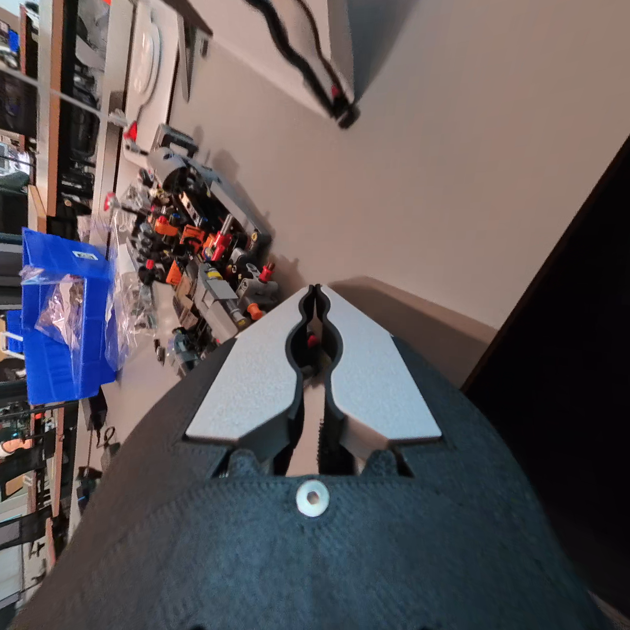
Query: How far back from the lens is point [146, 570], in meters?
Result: It's roughly 0.041 m from the lens.
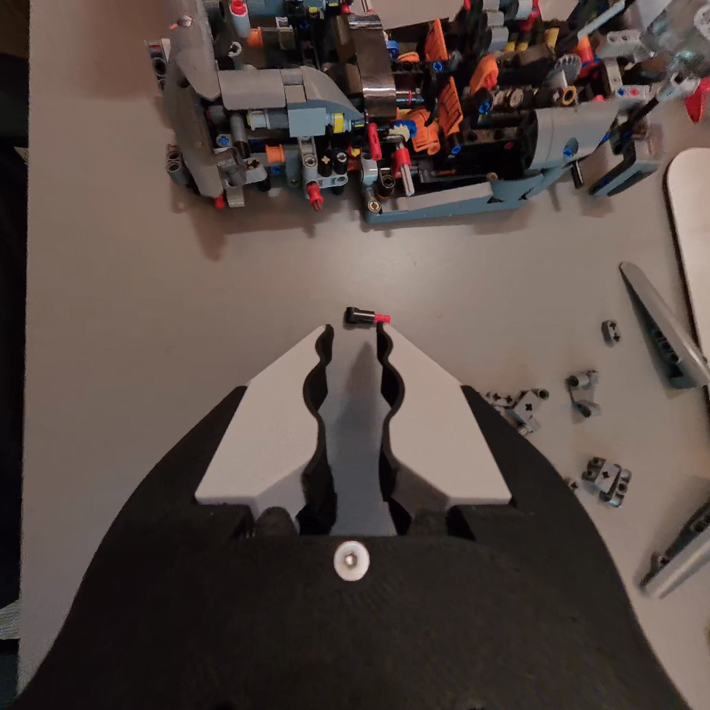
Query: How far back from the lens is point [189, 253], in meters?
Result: It's roughly 0.161 m from the lens.
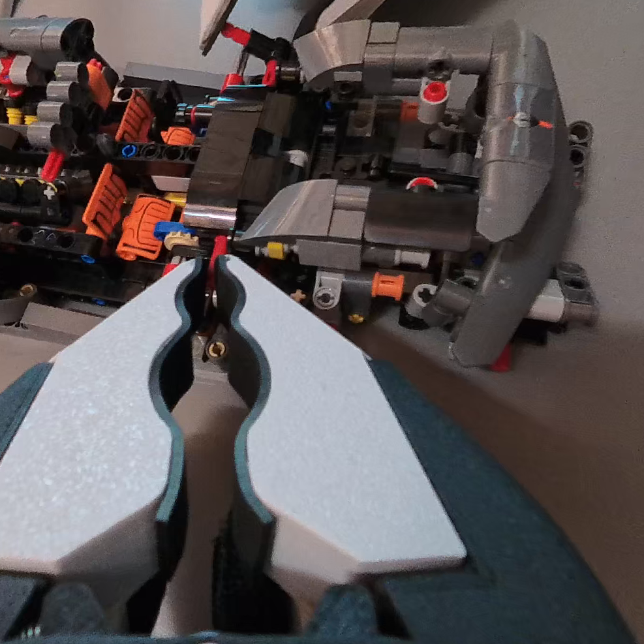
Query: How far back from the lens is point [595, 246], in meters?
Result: It's roughly 0.187 m from the lens.
